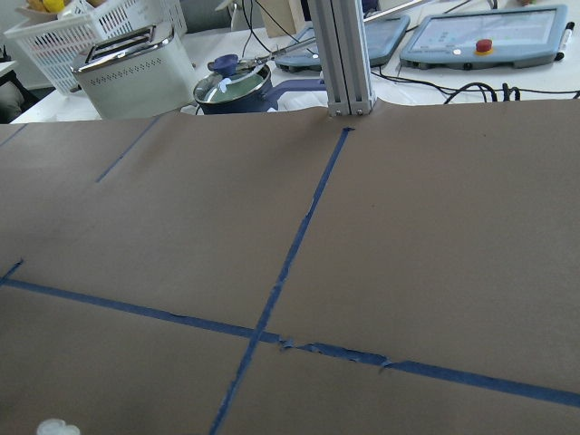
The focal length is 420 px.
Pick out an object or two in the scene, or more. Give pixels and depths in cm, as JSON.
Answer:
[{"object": "toaster", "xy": [136, 69], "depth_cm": 92.4}, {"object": "pot", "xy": [237, 88], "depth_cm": 84.1}]

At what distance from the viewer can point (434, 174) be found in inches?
19.78

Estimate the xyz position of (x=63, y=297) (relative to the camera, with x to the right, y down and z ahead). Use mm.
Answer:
(-281, 101, 517)

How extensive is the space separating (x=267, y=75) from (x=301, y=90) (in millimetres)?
110

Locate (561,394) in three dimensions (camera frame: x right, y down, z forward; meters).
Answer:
(0.195, 0.129, 0.301)

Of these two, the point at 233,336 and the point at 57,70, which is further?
the point at 57,70

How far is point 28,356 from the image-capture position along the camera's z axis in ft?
1.516

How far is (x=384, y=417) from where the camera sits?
1.055ft

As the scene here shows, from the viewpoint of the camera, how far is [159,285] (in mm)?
487

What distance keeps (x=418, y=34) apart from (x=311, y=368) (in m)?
0.849

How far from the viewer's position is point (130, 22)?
1.242 meters

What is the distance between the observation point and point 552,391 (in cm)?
30.4

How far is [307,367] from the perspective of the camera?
0.367m

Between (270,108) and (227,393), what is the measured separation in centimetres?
60.4

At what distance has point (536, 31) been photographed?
2.709 ft

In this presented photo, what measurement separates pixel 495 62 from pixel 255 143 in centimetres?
50.0

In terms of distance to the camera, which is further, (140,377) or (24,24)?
(24,24)

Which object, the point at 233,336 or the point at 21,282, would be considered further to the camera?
the point at 21,282
